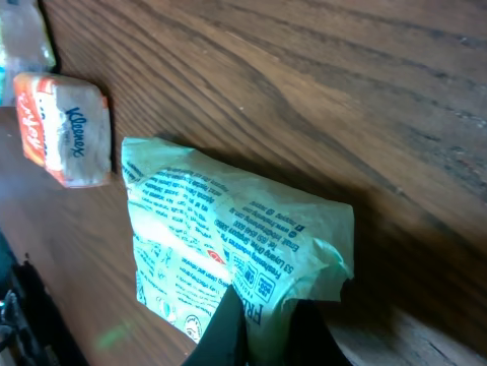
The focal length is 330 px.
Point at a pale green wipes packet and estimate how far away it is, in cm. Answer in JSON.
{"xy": [232, 229], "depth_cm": 8.8}
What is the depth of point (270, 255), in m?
0.078
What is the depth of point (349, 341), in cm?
10.5
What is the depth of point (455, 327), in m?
0.082
